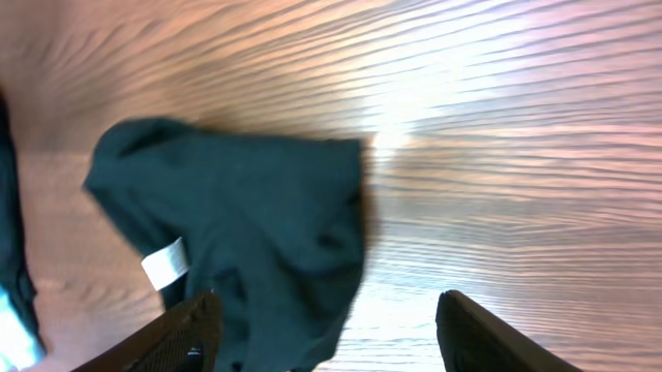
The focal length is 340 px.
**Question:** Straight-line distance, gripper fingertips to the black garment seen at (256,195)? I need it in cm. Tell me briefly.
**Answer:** Looks like 16.4 centimetres.

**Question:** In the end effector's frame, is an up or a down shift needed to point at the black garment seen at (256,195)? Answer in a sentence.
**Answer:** It's down.

